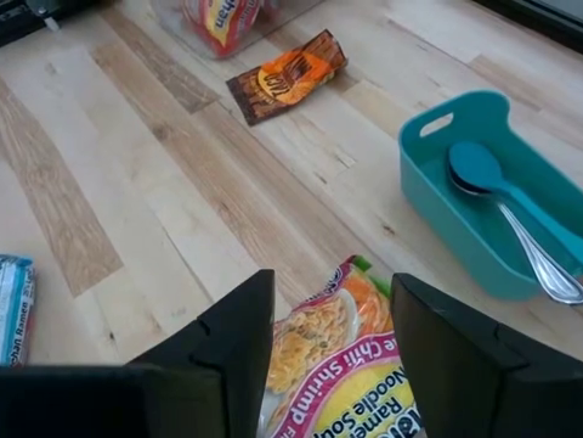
the chili shrimp noodle packet at pixel (333, 353) distance from viewpoint ... 9.5 in
viewer distance to the point at (16, 382) ... 1.4 in
foreground pick, the point at (409, 309) vs the point at (118, 144) ... The point at (409, 309)
the point at (78, 99) z-depth ... 17.8 in
the point at (105, 149) depth value ... 16.0 in
the point at (545, 262) camera range ... 9.4 in
camera range to the point at (187, 319) ... 12.0 in
line length the chili shrimp noodle packet at pixel (333, 353) to the point at (187, 319) ... 4.8 in
